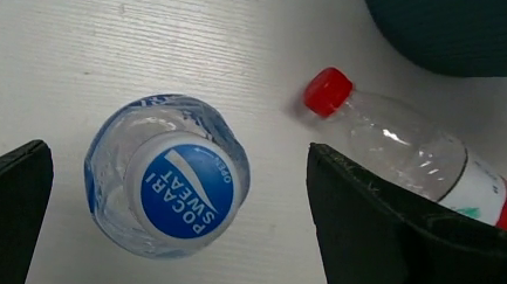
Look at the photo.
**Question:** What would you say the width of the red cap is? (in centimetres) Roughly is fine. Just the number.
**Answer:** 3

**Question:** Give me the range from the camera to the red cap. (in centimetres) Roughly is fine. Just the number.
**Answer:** 29

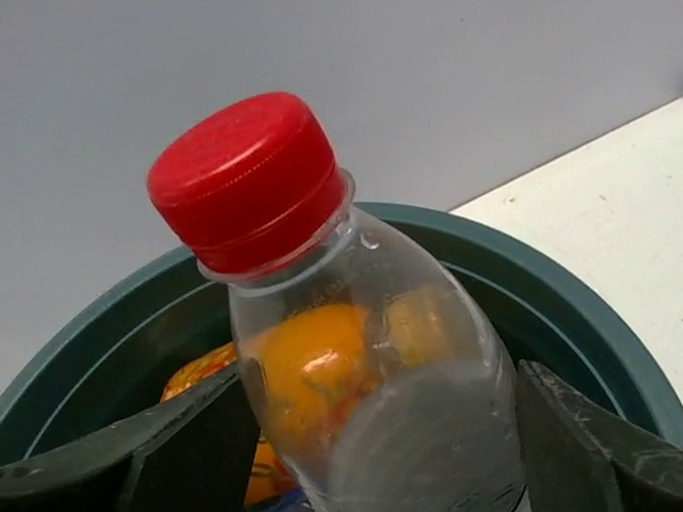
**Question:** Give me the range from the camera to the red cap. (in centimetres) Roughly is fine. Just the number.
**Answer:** 9

